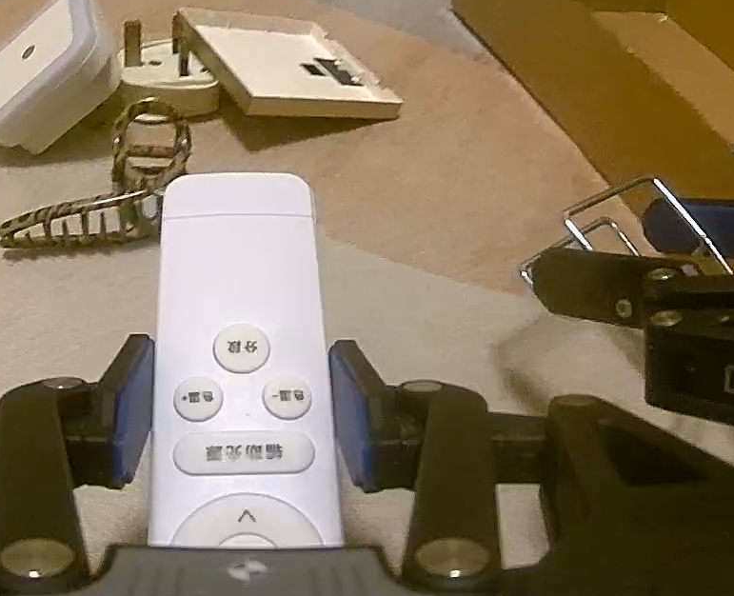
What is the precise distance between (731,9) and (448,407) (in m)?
0.485

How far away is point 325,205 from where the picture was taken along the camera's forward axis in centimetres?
28.6

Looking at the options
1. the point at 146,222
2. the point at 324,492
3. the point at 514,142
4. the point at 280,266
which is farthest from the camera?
the point at 514,142

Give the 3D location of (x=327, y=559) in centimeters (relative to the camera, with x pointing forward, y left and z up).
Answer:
(6.6, 0.3, -2.6)

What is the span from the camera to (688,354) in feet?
0.432

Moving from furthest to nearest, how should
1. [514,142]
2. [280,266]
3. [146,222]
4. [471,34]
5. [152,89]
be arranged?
1. [471,34]
2. [514,142]
3. [152,89]
4. [146,222]
5. [280,266]

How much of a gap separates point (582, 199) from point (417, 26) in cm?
16.8

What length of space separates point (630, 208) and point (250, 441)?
249mm

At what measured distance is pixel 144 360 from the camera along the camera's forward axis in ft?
0.441

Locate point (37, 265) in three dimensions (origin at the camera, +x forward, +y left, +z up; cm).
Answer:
(23.4, 11.6, 0.9)

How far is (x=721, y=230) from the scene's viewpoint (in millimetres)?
210

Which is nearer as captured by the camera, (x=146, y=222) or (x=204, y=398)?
(x=204, y=398)

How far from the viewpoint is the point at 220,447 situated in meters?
0.135

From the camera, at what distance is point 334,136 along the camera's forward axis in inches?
12.60

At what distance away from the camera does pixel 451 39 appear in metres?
0.412

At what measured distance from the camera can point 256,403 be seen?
0.142m

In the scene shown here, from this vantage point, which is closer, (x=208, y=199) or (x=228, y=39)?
(x=208, y=199)

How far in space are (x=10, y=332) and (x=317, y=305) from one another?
0.119 metres

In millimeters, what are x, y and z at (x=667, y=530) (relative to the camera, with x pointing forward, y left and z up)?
(68, -32, -25)

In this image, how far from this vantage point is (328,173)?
0.983 feet

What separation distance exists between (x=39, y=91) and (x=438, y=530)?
9.49 inches

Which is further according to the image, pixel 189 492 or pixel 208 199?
pixel 208 199

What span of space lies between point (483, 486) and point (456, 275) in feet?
0.642
